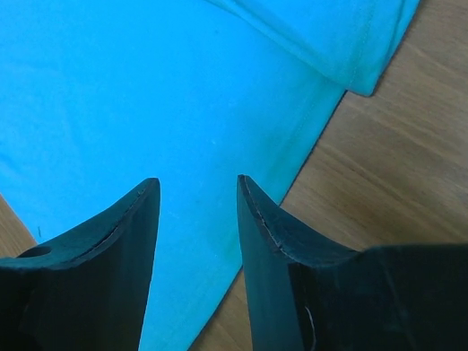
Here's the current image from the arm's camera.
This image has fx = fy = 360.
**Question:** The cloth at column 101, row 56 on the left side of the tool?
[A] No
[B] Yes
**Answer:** B

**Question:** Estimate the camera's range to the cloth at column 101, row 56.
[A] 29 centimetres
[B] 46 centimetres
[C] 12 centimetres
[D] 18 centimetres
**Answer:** A

